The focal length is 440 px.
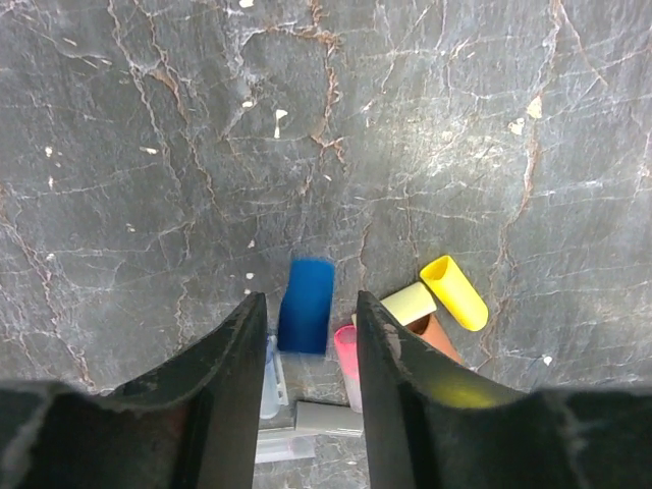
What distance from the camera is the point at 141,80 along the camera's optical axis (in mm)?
128

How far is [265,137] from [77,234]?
0.076 m

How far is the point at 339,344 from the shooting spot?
0.563 feet

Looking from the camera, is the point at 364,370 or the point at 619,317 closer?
the point at 364,370

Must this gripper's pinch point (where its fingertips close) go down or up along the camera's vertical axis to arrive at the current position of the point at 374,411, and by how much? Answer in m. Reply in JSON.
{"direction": "down", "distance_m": 0.022}

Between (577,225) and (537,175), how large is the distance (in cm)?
2.7

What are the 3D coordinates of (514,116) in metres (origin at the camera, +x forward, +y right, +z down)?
(0.138, 0.059, -0.040)

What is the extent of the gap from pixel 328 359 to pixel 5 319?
13.0 cm

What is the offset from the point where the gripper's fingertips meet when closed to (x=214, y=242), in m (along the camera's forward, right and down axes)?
(0.007, -0.035, -0.020)

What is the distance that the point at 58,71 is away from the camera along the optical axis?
0.413 feet

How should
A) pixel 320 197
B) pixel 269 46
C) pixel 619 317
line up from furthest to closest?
1. pixel 619 317
2. pixel 320 197
3. pixel 269 46

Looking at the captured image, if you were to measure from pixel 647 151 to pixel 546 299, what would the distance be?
0.204ft

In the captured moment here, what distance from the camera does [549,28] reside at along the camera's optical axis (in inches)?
4.95

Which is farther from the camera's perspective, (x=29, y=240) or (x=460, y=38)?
(x=29, y=240)

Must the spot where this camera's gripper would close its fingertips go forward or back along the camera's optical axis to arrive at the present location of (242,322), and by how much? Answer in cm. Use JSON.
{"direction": "back", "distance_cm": 3.8}

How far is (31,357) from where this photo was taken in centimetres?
17.9

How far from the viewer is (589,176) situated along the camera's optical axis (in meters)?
0.149

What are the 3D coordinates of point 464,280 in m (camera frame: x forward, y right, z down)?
(0.161, 0.050, 0.013)

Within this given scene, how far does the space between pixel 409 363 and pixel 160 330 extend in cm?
12.2

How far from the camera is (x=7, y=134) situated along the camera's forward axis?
0.441 ft

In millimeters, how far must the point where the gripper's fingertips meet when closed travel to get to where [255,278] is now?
27

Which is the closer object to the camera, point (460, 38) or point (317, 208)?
point (460, 38)

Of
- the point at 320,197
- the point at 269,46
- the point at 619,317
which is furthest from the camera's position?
the point at 619,317

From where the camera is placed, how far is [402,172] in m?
0.146

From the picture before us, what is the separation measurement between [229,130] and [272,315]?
0.073 m

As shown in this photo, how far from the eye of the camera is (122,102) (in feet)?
0.430

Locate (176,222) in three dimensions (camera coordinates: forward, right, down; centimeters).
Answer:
(15.2, -5.2, -0.8)
